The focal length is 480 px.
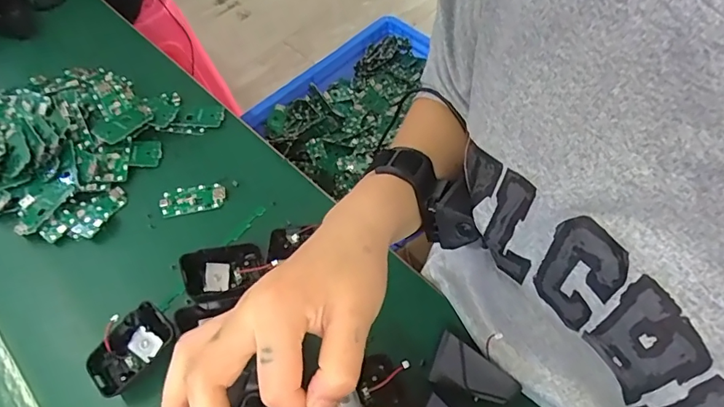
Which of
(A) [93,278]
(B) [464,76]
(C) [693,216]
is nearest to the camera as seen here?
(C) [693,216]

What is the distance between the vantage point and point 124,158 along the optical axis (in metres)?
0.507

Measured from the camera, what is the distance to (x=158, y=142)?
1.721 ft

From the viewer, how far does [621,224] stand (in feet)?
0.739

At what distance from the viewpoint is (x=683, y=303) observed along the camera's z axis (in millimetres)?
211

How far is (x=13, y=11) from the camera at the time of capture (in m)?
0.652

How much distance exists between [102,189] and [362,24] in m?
1.619

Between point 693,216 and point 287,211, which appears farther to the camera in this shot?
point 287,211

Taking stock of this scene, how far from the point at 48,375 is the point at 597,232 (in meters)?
0.433

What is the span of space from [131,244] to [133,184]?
0.240 feet

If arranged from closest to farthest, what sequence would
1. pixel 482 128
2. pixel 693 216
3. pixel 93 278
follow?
pixel 693 216
pixel 482 128
pixel 93 278

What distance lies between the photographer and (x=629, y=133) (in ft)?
0.678

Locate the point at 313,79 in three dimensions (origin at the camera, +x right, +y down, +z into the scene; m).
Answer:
(-0.097, -0.248, 0.952)

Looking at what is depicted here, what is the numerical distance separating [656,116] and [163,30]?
1159 mm

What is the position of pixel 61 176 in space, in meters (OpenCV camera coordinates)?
(-0.307, -0.028, 0.489)

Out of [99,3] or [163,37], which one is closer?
[99,3]

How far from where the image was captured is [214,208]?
1.579 feet

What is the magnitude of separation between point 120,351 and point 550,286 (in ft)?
1.096

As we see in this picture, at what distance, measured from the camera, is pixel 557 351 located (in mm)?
335

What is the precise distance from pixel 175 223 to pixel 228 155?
0.092m

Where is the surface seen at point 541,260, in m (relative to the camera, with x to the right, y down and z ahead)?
(0.102, 0.033, 0.273)

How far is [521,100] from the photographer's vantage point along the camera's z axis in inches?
9.90

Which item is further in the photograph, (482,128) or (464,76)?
(464,76)
